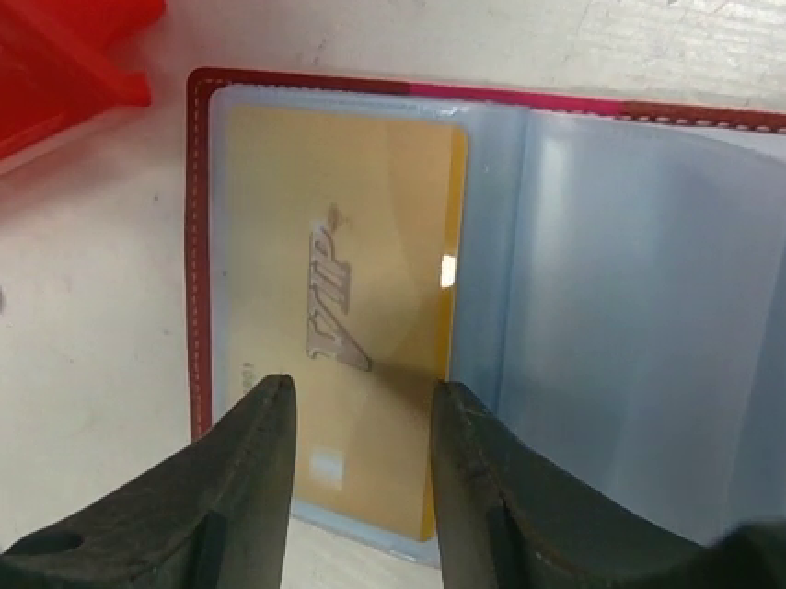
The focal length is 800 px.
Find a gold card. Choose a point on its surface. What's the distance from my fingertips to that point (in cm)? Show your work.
Where the fingertips would meet: at (360, 395), depth ≈ 14.9 cm
Gold card: at (335, 183), depth ≈ 15.8 cm
Forward = object depth − fingertip depth = 15.8 − 14.9 = 0.9 cm
Right of the fingertips ≈ -0.5 cm
Down from the fingertips ≈ -4.1 cm
Distance = √(forward² + right² + down²) = √(0.9² + (-0.5)² + (-4.1)²) = 4.2 cm
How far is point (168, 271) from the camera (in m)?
0.209
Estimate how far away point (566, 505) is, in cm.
8.6
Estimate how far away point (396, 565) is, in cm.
18.9
